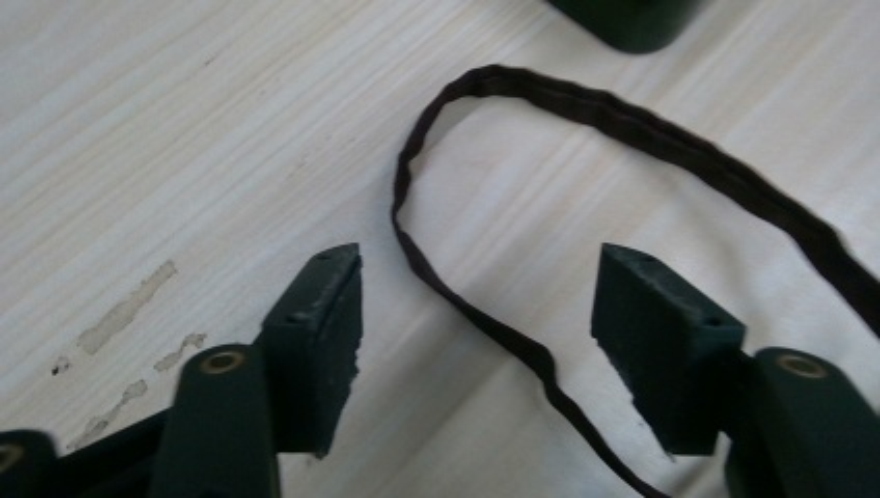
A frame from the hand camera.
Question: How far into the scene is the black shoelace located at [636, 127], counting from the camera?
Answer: 15.0 centimeters

